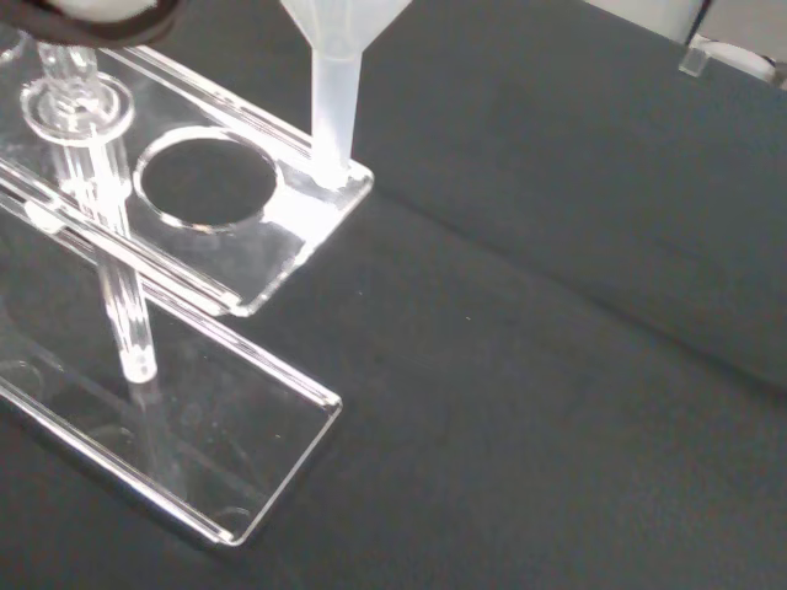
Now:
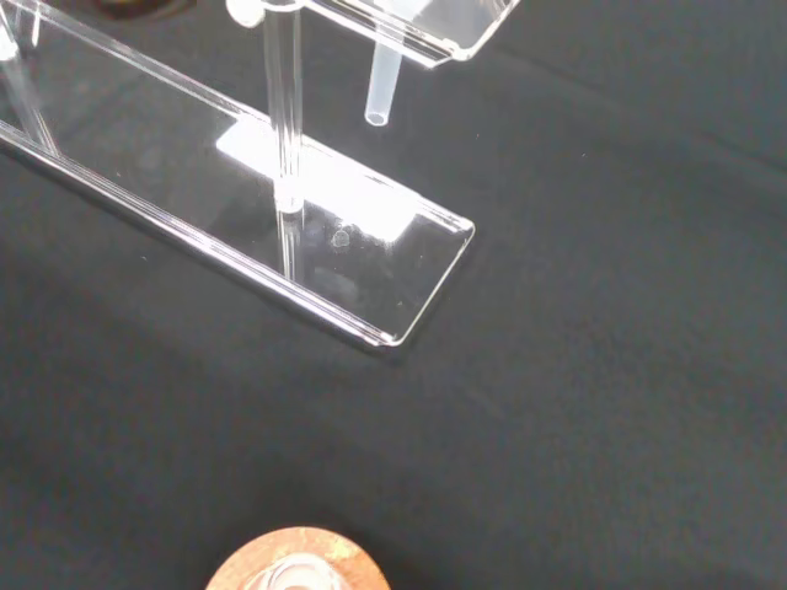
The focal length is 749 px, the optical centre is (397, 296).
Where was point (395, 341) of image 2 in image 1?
[234, 540]
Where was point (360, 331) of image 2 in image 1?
[200, 525]
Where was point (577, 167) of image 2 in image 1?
[458, 334]
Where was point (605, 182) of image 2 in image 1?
[486, 351]
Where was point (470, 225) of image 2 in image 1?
[336, 399]
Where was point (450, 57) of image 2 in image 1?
[228, 310]
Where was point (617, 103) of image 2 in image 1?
[507, 264]
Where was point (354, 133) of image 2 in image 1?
hidden
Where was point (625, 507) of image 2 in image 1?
out of view
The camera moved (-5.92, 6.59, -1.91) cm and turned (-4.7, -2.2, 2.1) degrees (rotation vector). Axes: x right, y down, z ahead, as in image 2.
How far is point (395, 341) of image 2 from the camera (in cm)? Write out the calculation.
Same point in image 1: (234, 540)
Lens distortion: small
With the camera's turn undone = (234, 540) rotated by (4.7, 2.2, -2.1) degrees = (275, 477)
Shift in y = 477 - 341 = 136 px
Pixels from centre = 477 - 296 = 181 px
Depth = (focal length * move down - pixels from centre * move ahead) / shift = (749 * 6.59 - 181 * (-1.91)) / 136 = (4935.91 - (-345.71)) / 136 = 5281.62 / 136 = 38.8 cm
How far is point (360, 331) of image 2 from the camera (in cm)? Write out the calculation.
Same point in image 1: (200, 525)
Lens distortion: small
With the camera's turn undone = (200, 525) rotated by (4.7, 2.2, -2.1) degrees = (241, 464)
Shift in y = 464 - 331 = 133 px
Pixels from centre = 464 - 296 = 168 px
Depth = (focal length * move down - pixels from centre * move ahead) / shift = (749 * 6.59 - 168 * (-1.91)) / 133 = (4935.91 - (-320.88)) / 133 = 5256.79 / 133 = 39.5 cm
